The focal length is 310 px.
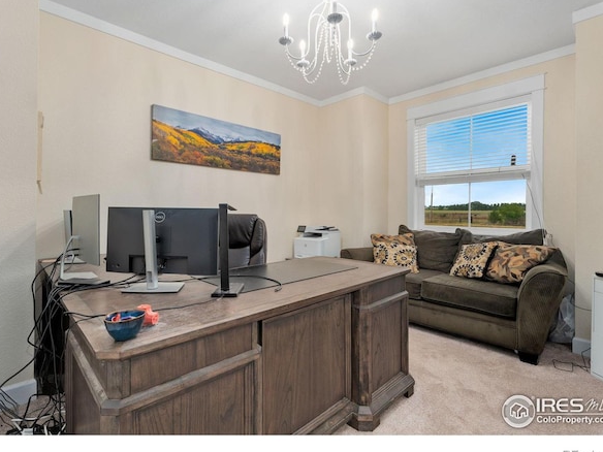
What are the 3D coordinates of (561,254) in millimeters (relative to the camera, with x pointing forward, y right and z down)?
(2864, 2349, 257)

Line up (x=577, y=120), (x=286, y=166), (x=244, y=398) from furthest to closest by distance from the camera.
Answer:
(x=286, y=166), (x=577, y=120), (x=244, y=398)

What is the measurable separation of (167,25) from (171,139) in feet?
3.13

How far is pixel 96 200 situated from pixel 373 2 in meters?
2.35

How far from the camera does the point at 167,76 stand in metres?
3.00

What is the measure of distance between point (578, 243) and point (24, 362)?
158 inches

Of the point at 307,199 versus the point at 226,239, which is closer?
the point at 226,239

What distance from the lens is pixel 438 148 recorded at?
13.1 ft

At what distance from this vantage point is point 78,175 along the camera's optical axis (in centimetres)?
251

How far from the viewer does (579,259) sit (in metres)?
2.56

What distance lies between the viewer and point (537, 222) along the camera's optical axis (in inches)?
128

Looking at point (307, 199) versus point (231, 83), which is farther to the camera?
point (307, 199)

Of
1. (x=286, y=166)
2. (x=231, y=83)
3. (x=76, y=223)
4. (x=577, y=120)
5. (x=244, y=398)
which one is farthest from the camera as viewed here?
(x=286, y=166)

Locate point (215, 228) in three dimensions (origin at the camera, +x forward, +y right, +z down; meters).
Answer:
(1.37, -0.38, 0.01)

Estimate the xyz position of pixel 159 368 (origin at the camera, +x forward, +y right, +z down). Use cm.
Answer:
(91, -42, 42)

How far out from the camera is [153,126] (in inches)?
114

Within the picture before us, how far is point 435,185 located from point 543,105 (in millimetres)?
1313

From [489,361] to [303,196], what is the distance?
9.25 feet

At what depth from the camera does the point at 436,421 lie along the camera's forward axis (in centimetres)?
167

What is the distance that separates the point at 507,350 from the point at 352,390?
1690 mm

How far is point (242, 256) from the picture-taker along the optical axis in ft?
8.54

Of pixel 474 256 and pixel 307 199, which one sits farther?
pixel 307 199

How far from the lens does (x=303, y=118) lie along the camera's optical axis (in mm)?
4302
